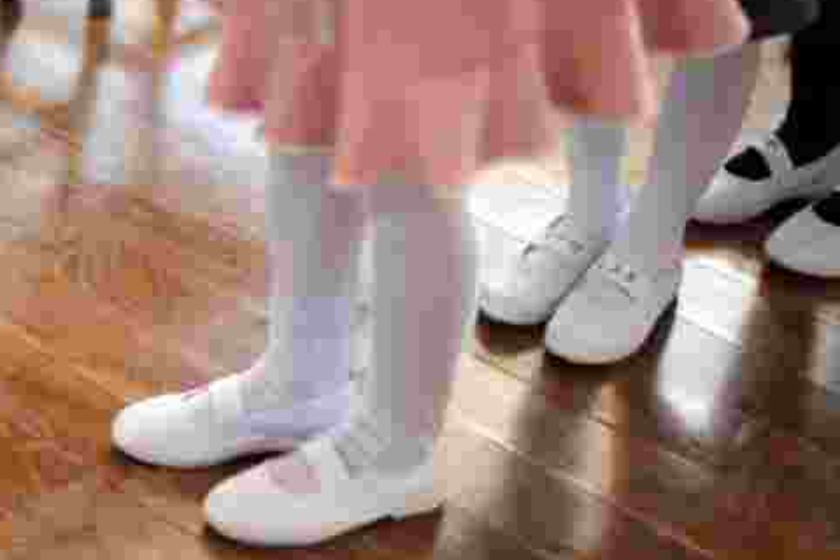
### Would the white strap shoe near (220, 425) go between two walls 0.03 metres apart? Yes or no?
No.

### wondering how long the white strap shoe near (220, 425) is
About 0.20 metres.

